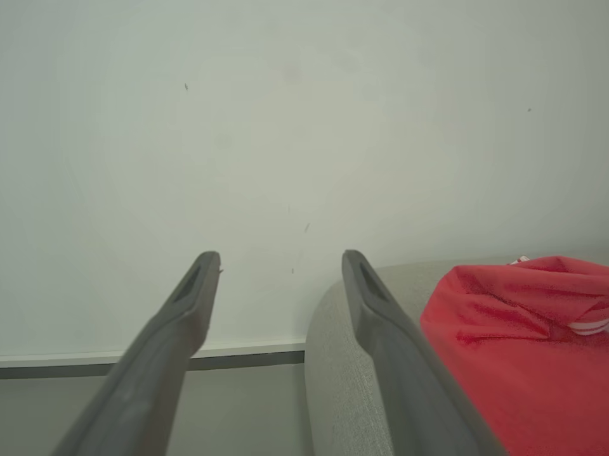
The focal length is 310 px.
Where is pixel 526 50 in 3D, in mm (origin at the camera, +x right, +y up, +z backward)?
(331, 265, -477)

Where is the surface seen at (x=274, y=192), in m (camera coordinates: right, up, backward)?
(-0.051, 0.062, -0.531)

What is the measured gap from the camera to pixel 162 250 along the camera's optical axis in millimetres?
556

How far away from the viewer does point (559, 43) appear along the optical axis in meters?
0.476

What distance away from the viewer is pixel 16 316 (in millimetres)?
585

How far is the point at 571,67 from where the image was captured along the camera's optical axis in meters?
0.490

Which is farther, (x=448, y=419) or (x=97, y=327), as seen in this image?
(x=97, y=327)

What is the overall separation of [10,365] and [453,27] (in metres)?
1.061

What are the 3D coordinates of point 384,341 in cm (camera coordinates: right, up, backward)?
(1.9, -2.8, -7.4)

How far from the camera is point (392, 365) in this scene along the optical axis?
0.068 metres

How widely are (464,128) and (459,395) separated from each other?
1.789ft

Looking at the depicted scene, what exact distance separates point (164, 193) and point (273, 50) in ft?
0.912

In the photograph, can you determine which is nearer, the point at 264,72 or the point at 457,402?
the point at 457,402

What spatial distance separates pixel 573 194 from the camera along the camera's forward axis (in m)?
0.574

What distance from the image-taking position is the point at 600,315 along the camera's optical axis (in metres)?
0.185

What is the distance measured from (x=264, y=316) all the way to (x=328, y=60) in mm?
473

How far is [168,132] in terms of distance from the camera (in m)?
0.482

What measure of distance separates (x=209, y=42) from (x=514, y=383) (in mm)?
509

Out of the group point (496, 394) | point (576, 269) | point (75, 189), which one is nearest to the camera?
point (496, 394)

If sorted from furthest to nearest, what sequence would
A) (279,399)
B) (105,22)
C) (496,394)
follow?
(279,399), (105,22), (496,394)

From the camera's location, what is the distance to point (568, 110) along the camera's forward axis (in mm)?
515

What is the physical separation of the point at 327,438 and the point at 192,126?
1.524 feet

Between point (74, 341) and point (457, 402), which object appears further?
point (74, 341)
